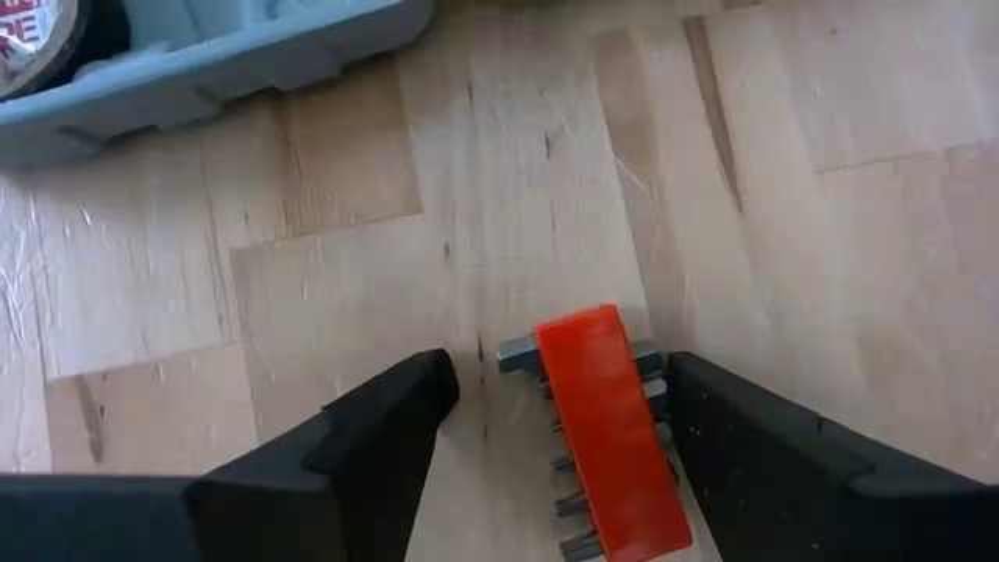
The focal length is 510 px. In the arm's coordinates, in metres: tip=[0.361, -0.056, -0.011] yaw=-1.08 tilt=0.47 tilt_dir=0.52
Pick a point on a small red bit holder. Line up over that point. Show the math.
Small red bit holder: at (607, 430)
Going straight down, the gripper lands at: (550, 373)
Gap right in the picture: about 0.009 m
Gap up in the picture: about -0.009 m
Picture right, in the arm's axes = (cos(yaw), sin(yaw)) = (cos(-1.08), sin(-1.08)) = (0.471, -0.882)
Picture up, in the arm's axes = (-sin(yaw), cos(yaw)) = (0.882, 0.471)
Move = gap right * picture right + gap up * picture up = 0.009 * (0.471, -0.882) + (-0.009) * (0.882, 0.471) = (-0.004, -0.012) m
Target = tip + move = (0.361, -0.056) + (-0.004, -0.012) = (0.357, -0.068) m
Length of the move = sqrt((-0.004)^2 + (-0.012)^2) = 0.013 m
Lined up before moving (within 0.02 m)? 0.013 < 0.02, so yes
